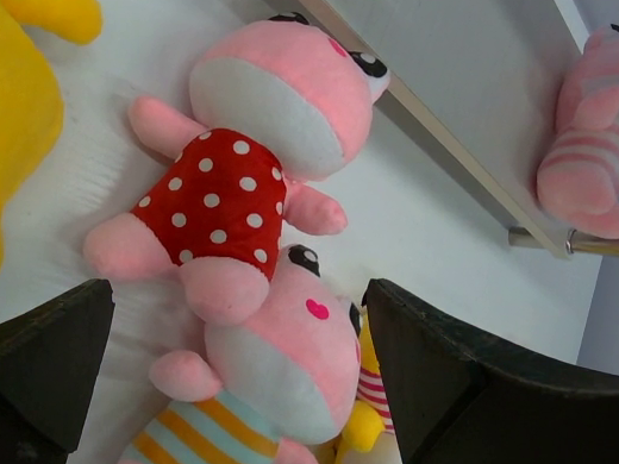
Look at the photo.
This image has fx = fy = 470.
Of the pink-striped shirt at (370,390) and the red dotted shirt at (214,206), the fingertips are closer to the red dotted shirt.
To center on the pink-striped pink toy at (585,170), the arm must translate right.
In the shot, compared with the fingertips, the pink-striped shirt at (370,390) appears lower.
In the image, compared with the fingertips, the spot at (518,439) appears lower.
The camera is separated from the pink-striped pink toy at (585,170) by 390 millimeters.
